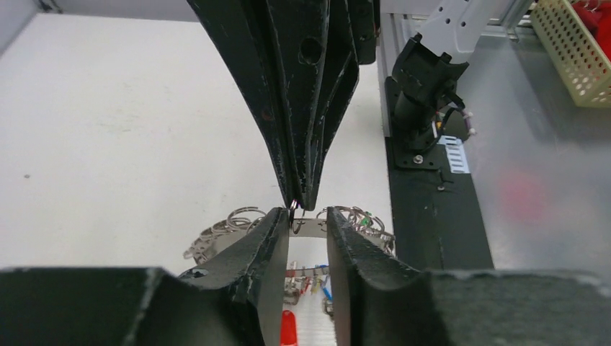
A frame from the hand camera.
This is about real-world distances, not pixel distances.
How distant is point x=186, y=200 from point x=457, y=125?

44.3 centimeters

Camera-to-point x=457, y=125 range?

52.2 centimeters

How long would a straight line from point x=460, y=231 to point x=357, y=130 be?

21.2 centimeters

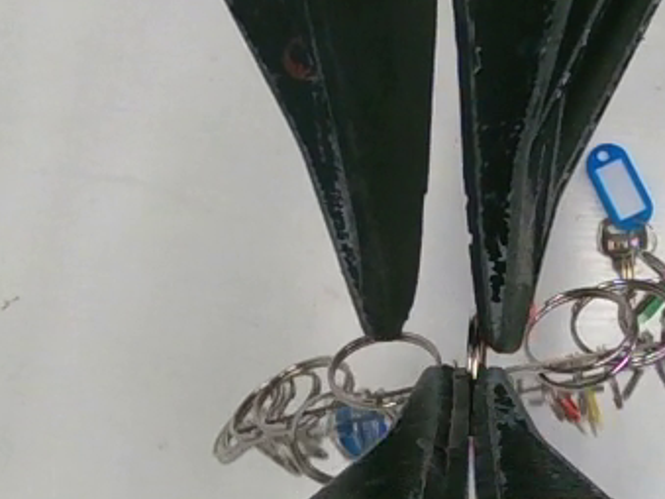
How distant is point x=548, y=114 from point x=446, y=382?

4.4 centimeters

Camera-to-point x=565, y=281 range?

42.2 centimeters

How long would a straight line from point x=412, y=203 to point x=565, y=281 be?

29.9 centimeters

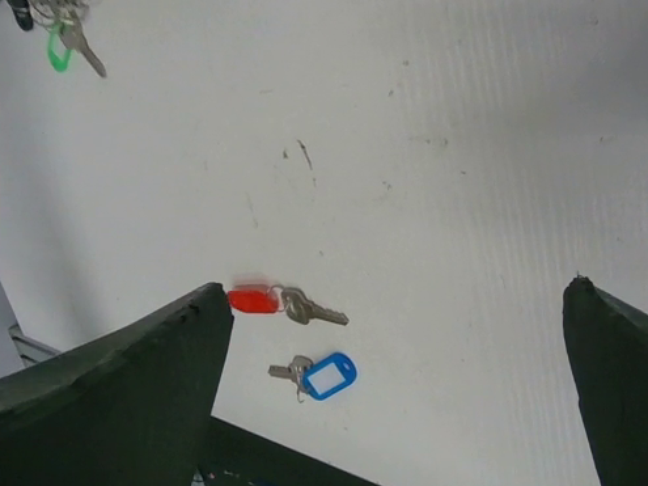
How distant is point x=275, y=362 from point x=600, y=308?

32.8 centimeters

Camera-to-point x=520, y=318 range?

26.1 centimeters

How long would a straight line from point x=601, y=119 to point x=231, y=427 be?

41.3 centimeters

